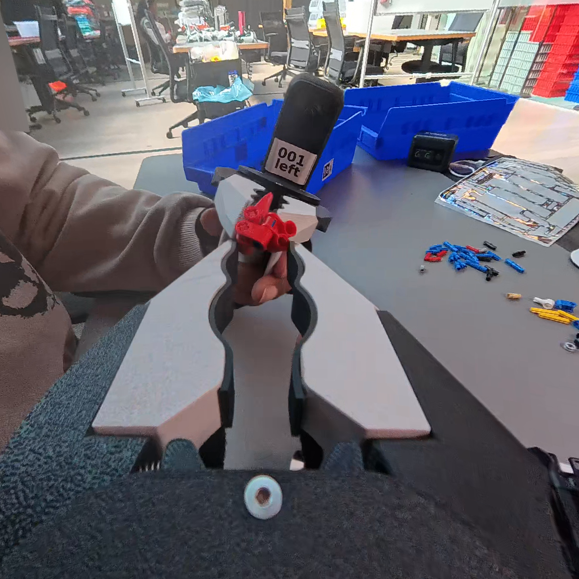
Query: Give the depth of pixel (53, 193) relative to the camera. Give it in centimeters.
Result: Maybe 31.9 centimeters.
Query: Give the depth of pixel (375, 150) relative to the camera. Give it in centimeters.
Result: Maybe 64.6 centimeters.
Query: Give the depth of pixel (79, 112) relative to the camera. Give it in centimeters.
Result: Maybe 376.3 centimeters.
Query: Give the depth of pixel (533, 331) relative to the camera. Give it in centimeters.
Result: Maybe 32.5 centimeters.
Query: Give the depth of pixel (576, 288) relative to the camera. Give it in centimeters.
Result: Maybe 37.3 centimeters.
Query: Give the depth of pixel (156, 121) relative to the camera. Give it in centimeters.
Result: Maybe 348.8 centimeters.
